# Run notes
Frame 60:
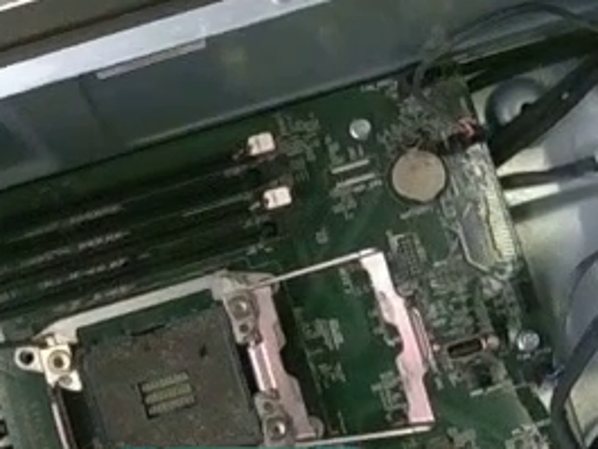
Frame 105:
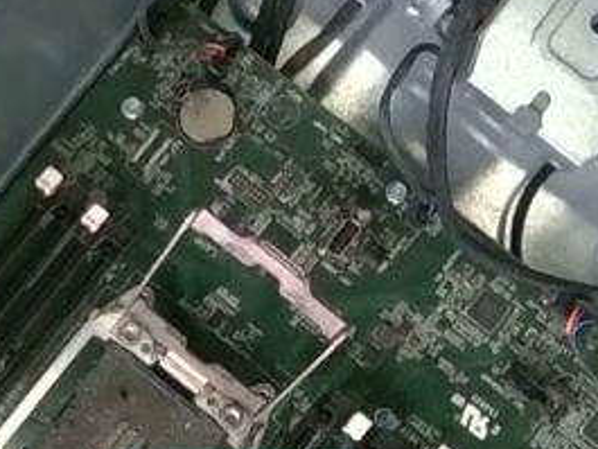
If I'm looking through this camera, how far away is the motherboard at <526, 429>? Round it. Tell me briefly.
Roughly 0.33 m from the viewpoint.
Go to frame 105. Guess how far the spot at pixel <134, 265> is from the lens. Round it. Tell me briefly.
About 0.32 m from the camera.
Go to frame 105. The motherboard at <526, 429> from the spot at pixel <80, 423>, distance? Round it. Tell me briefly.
0.16 m or so.
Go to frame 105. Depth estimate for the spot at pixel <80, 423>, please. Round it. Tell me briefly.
Roughly 0.31 m from the viewpoint.
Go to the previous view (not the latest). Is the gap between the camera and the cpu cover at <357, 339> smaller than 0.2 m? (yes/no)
no
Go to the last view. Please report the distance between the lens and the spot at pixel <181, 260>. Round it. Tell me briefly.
About 0.32 m from the camera.
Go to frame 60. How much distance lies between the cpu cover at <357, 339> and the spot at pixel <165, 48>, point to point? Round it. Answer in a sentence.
It's about 0.18 m.
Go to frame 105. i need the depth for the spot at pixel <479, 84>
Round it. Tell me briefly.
Around 0.25 m.
